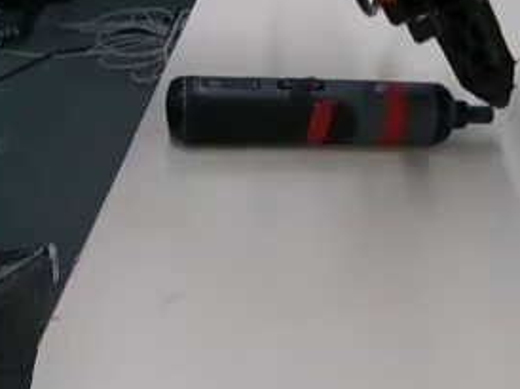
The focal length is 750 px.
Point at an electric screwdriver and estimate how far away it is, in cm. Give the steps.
Pixel: (211, 111)
Opposite edges: (167, 111), (494, 111)
Size in pixels = 494 - 167 = 327 px
Physical size ≈ 17.6 cm
Distance = focal length * physical size / size in pixels = 750 * 17.6 / 327 = 40.4 cm
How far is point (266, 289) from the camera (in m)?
0.32
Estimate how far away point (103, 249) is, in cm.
33.6
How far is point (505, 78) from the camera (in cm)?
38.4
